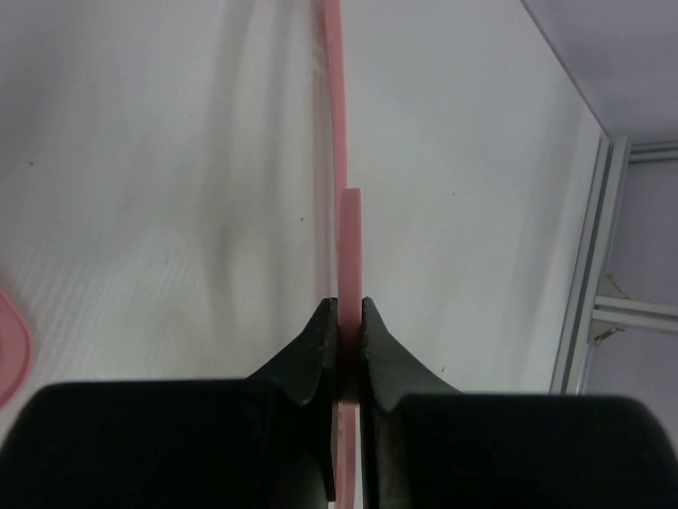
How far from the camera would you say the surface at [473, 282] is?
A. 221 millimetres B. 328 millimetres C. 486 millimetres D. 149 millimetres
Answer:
C.
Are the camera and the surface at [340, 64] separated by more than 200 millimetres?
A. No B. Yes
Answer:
B.
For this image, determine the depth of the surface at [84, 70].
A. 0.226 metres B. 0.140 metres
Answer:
A.
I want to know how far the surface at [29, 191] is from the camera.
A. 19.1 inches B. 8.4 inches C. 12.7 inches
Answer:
B.
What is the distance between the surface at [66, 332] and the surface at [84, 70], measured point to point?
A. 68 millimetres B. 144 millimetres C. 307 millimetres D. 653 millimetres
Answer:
B.
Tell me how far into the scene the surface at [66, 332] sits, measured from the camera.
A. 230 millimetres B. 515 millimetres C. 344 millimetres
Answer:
A.
